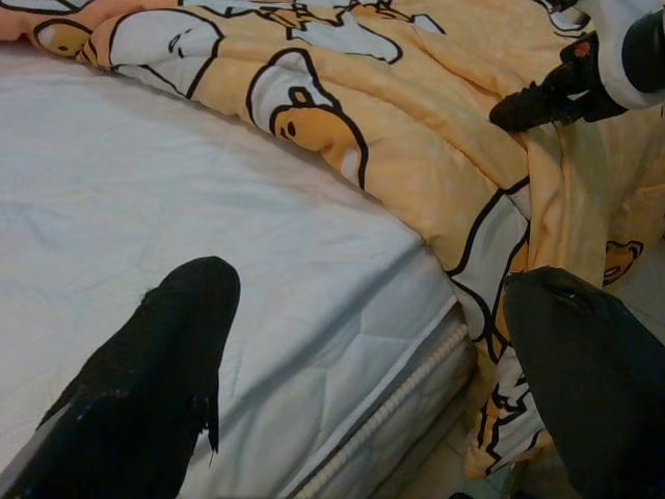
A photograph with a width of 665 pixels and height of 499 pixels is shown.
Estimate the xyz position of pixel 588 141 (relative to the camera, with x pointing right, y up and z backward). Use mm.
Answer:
(238, 105, -398)

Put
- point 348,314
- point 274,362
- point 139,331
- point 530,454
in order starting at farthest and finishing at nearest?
point 530,454
point 348,314
point 274,362
point 139,331

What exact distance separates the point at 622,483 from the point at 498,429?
0.399 m

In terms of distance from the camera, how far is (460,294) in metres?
0.352

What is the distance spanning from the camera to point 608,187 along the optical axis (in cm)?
43.0

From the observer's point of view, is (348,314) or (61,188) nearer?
(348,314)

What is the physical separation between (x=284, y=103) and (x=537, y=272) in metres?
0.309

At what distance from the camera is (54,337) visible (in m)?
0.264

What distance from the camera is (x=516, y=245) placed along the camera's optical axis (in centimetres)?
35.9

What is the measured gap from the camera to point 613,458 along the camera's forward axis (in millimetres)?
65

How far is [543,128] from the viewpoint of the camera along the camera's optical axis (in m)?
0.367

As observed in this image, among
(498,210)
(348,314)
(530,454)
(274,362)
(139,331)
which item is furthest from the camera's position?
(530,454)

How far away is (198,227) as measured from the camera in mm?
322

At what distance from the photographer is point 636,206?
24.76 inches

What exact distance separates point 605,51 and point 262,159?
266mm

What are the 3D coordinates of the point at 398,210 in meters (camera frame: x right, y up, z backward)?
(0.047, 0.032, -0.320)

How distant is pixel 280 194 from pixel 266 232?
4.3 centimetres

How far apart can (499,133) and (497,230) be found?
0.284 ft

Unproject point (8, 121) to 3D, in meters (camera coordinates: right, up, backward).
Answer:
(-0.320, 0.129, -0.411)

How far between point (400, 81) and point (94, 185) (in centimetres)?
27.0

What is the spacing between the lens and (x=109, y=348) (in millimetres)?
65

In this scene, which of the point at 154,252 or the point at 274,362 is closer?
the point at 274,362

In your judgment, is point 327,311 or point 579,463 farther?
point 327,311
